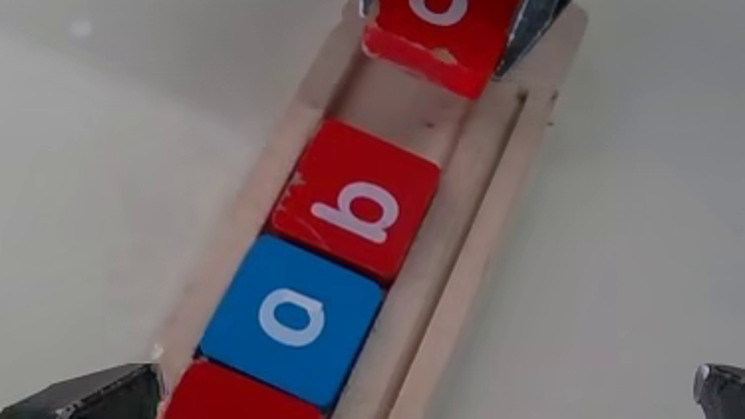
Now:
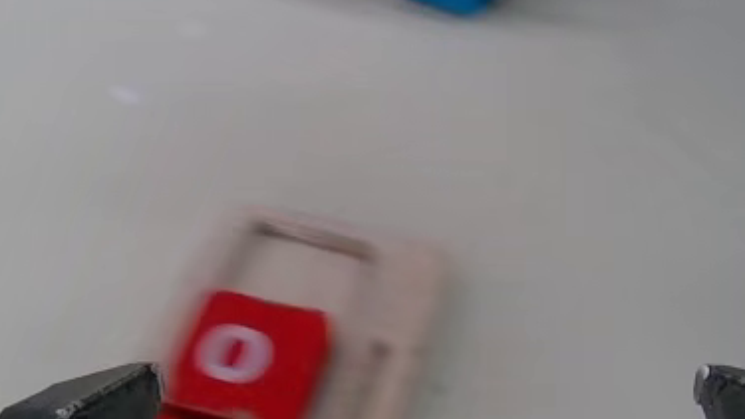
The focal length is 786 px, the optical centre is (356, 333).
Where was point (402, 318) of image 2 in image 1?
[542, 65]
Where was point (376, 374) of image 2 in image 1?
[517, 111]
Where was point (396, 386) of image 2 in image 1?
[533, 123]
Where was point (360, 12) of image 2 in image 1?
out of view
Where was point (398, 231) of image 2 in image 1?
out of view
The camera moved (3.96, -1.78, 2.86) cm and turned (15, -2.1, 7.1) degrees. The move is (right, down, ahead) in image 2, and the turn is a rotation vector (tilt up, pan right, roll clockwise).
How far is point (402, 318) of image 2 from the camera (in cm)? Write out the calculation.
In image 1: (542, 65)
Lens distortion: small
Corrected for the turn = (542, 65) rotated by (-15, 2.1, -7.1) degrees = (541, 257)
Parallax in x = 541 − 402 = 139 px
Pixels from centre = 541 − 356 = 185 px
Depth = (focal length × move right − pixels from centre × move ahead) ÷ parallax = (786 × 3.96 − 185 × 2.86) ÷ 139 = (3112.56 − 529.1) ÷ 139 = 2583.46 ÷ 139 = 18.6 cm
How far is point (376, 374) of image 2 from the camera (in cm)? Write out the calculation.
In image 1: (517, 111)
Lens distortion: small
Corrected for the turn = (517, 111) rotated by (-15, 2.1, -7.1) degrees = (525, 302)
Parallax in x = 525 − 376 = 149 px
Pixels from centre = 525 − 356 = 169 px
Depth = (focal length × move right − pixels from centre × move ahead) ÷ parallax = (786 × 3.96 − 169 × 2.86) ÷ 149 = (3112.56 − 483.34) ÷ 149 = 2629.22 ÷ 149 = 17.6 cm
